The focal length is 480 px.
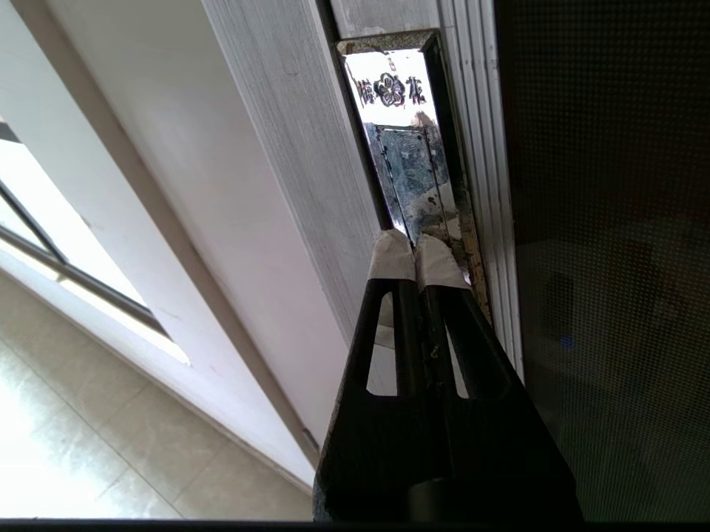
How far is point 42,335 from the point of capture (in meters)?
2.718

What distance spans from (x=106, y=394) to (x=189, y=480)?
0.739m

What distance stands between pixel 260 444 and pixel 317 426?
1.825ft

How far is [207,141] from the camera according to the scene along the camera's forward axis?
1.865ft

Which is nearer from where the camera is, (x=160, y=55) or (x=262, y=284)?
(x=160, y=55)

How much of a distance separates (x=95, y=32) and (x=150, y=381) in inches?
74.92

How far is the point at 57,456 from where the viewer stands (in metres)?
2.027

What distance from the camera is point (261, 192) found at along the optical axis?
1.849 feet

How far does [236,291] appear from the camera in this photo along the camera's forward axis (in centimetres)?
85.0

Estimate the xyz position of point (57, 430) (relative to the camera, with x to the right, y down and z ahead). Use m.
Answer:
(-1.310, 0.724, 2.146)

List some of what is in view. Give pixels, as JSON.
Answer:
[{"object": "shiny recessed latch", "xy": [408, 148]}]

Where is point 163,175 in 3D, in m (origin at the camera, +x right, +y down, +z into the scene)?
(-0.290, -0.137, 0.734)

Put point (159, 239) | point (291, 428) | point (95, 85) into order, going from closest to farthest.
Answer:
point (95, 85), point (159, 239), point (291, 428)

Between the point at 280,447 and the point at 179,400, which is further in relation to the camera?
the point at 179,400

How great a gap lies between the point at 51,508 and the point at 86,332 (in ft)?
3.310

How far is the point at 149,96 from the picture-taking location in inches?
23.39

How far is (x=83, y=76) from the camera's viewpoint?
0.683 meters

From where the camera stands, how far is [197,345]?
1177mm
